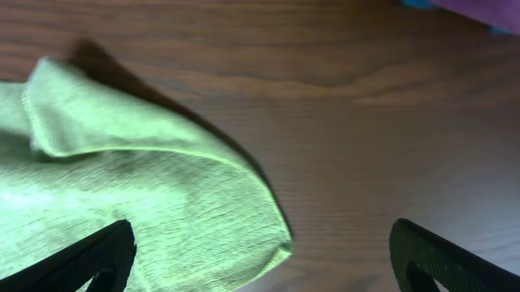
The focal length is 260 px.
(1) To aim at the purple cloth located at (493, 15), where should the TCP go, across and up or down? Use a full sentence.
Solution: To center the purple cloth located at (493, 15) on the tool axis, the gripper moves 0.188 m right and 0.079 m up.
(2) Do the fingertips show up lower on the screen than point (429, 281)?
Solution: No.
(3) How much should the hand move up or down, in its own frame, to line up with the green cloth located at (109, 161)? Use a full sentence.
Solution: The gripper's vertical error to the green cloth located at (109, 161), expressed in its own frame, is 0.045 m down.
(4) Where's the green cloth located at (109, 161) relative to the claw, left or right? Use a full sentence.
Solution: To center on the green cloth located at (109, 161), the arm must translate left.
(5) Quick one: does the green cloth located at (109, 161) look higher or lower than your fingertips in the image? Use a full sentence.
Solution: In the image, the green cloth located at (109, 161) appears higher than the fingertips.
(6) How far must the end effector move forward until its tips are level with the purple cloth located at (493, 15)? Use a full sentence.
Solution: Measured along the approach axis, the fingertips are short of the purple cloth located at (493, 15) by 0.164 m.
